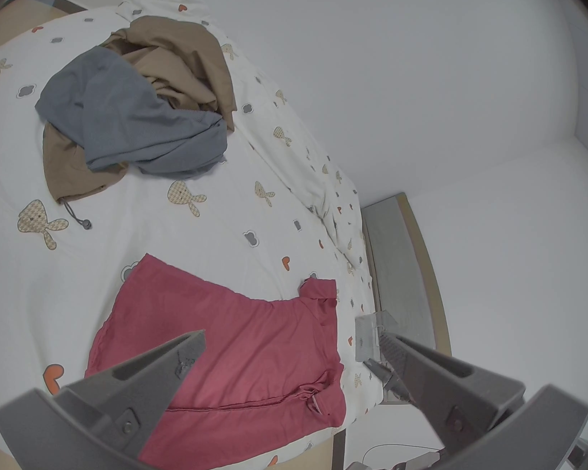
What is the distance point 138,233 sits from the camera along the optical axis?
24.2 cm

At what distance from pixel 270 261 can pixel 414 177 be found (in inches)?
55.87

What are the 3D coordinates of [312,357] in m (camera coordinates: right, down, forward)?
(0.054, 0.342, 0.457)

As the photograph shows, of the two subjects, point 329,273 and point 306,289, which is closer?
point 306,289

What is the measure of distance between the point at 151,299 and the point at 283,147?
61.7 centimetres

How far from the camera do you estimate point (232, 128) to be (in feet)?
1.686

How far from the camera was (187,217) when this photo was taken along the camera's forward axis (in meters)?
0.328

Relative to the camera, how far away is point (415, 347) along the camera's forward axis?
0.064m

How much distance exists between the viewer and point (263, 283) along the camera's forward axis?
1.424ft

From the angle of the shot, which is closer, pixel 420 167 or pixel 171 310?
pixel 171 310

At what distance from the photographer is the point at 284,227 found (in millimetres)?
586

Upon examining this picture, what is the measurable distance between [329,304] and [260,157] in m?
0.542

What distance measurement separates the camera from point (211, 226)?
0.368 m

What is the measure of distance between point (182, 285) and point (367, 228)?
149.4cm

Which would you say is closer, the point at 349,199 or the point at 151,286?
the point at 151,286

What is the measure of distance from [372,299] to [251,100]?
1257 mm

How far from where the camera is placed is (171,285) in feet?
0.842

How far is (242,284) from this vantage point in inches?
15.03

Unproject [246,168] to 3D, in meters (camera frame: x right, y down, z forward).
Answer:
(-0.141, -0.199, 0.528)

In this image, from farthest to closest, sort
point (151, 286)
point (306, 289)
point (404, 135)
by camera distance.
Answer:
point (404, 135) > point (306, 289) > point (151, 286)

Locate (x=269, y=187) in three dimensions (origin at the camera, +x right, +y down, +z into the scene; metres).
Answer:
(-0.079, -0.153, 0.594)

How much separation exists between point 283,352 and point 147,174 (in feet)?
1.542

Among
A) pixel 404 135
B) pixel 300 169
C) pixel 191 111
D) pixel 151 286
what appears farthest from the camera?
pixel 404 135
